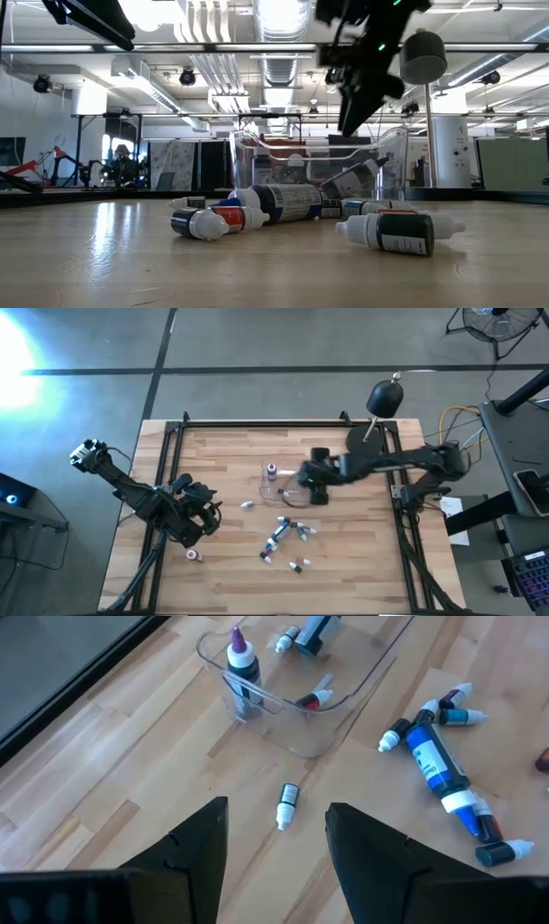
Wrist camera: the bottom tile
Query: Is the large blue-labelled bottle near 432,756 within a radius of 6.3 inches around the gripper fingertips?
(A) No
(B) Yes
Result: A
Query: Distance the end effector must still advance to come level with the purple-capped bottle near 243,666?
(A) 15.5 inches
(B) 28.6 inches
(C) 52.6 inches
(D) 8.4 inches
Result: D
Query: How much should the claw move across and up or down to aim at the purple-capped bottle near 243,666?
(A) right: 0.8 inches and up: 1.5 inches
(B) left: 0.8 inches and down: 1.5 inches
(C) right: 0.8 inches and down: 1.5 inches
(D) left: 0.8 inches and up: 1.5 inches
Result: D
